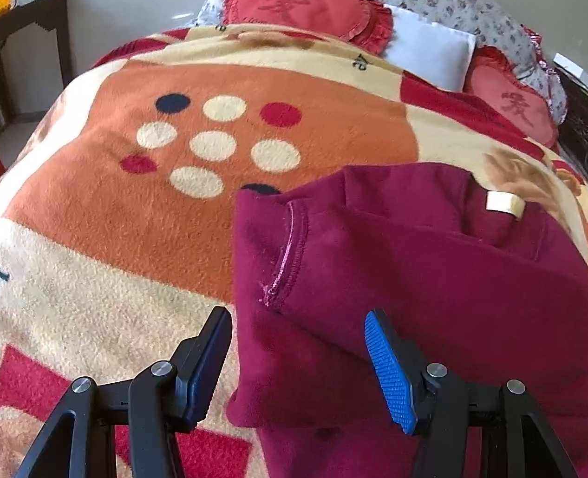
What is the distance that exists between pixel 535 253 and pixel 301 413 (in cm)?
24.2

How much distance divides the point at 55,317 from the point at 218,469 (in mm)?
130

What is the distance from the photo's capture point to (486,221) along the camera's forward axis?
20.4 cm

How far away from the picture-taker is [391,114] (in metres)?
0.254

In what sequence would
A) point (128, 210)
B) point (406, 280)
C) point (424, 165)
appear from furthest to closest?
1. point (424, 165)
2. point (128, 210)
3. point (406, 280)

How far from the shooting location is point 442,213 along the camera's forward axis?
18.8 cm

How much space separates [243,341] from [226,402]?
1.54 inches

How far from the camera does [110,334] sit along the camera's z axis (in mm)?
135

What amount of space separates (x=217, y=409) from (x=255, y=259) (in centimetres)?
8.4

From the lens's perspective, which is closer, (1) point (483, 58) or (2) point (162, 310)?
(2) point (162, 310)

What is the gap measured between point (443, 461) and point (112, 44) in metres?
1.624

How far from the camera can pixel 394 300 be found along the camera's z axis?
138 millimetres

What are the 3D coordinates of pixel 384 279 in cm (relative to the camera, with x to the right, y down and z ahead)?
(4.7, 2.1, 14.2)

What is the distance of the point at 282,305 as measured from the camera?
0.442 feet

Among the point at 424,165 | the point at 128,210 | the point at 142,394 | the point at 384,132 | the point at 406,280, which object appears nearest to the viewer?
the point at 142,394

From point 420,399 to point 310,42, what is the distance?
1.232 feet

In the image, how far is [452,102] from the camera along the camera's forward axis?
31.8 cm

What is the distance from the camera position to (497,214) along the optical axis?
0.670ft

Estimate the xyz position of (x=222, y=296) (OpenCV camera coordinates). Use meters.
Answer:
(-0.043, 0.034, 0.165)

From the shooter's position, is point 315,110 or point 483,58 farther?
point 483,58

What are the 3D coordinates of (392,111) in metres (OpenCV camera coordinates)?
(0.099, -0.129, 0.258)

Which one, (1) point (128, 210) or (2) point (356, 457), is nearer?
(2) point (356, 457)

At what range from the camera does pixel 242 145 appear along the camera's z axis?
0.729ft
